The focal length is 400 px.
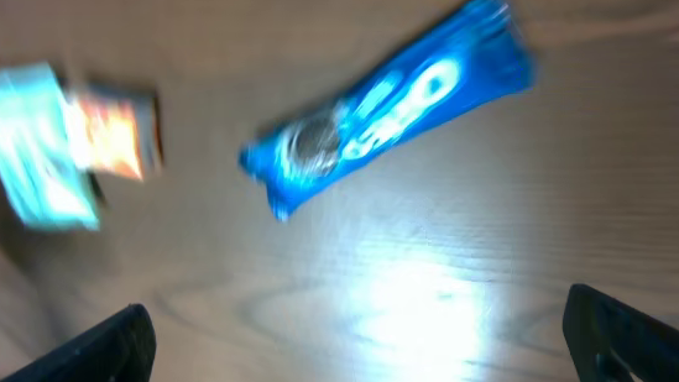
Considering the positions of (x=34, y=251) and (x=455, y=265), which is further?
(x=34, y=251)

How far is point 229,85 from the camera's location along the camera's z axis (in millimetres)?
316

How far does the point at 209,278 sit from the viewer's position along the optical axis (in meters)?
0.39

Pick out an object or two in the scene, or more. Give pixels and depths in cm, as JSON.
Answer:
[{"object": "Oreo packet", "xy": [382, 100], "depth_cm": 26.0}]

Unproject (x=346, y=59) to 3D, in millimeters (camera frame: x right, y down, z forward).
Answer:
(6, -94, 284)

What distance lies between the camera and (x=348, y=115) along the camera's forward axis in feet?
0.89

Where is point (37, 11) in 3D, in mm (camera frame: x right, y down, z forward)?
(-259, -155, 344)

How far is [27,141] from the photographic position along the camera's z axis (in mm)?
359

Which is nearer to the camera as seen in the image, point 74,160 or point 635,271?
point 635,271

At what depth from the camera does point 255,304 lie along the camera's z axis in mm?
379

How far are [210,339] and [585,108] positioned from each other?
0.39 meters

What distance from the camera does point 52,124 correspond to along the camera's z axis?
1.155ft

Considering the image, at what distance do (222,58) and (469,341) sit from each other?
0.986ft

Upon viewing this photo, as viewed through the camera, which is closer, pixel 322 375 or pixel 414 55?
pixel 414 55

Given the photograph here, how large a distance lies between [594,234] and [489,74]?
13.6cm

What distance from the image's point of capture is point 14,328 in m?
0.50

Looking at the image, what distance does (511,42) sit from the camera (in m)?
0.24

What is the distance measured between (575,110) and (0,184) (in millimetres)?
539
